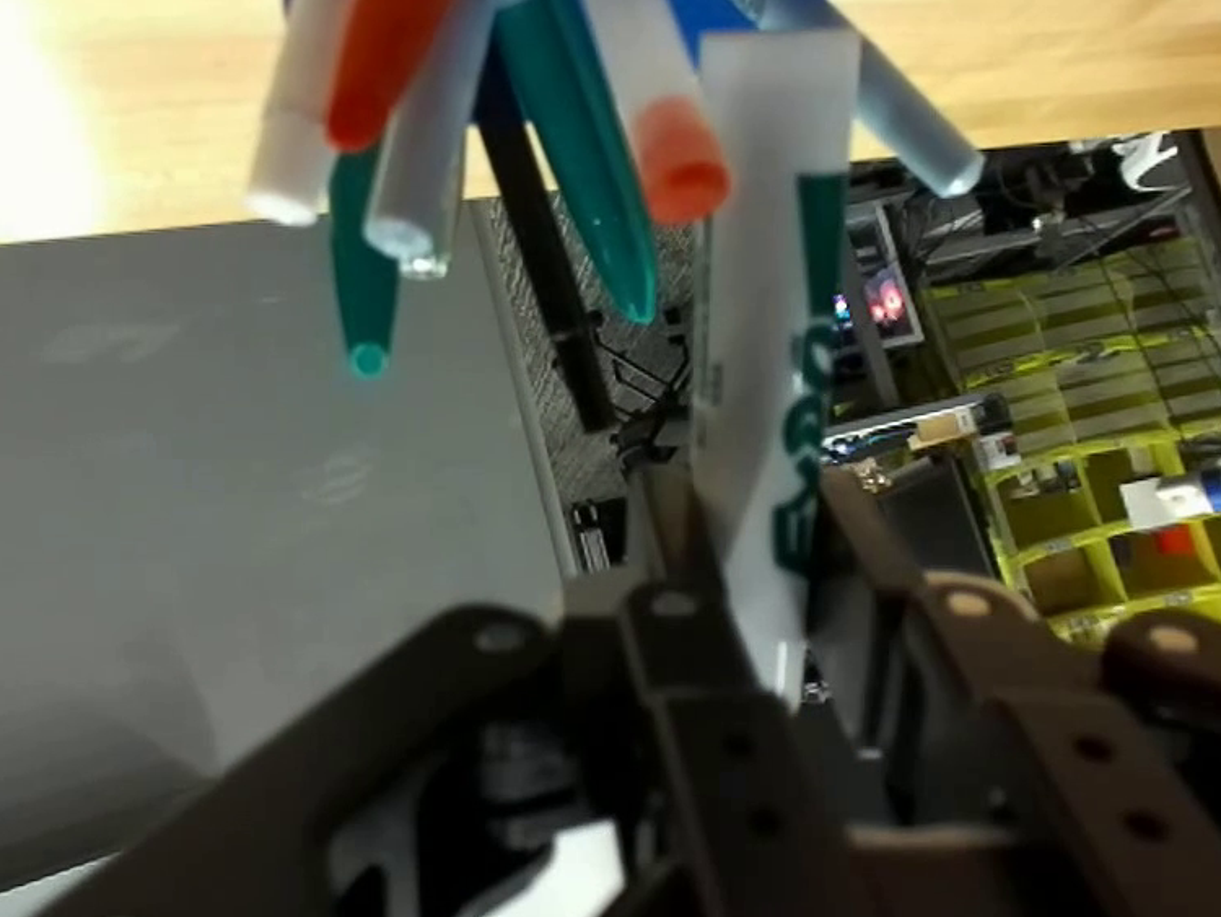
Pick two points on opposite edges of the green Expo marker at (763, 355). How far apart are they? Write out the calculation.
True size ≈ 1.6 cm
Edges: (706, 355), (834, 357)
Apparent size = sqrt((834 - 706)^2 + (357 - 355)^2) = 128 px
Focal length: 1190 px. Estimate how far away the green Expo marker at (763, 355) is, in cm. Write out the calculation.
Distance from the camera = focal length * true size / apparent size = 1190 * 1.6 / 128 = 14.9 cm
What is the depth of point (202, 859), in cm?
8.9
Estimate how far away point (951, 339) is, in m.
3.72
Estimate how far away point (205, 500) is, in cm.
130.3
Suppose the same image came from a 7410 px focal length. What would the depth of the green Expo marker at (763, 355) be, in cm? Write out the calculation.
Distance from the camera = focal length * true size / apparent size = 7410 * 1.6 / 128 = 92.6 cm
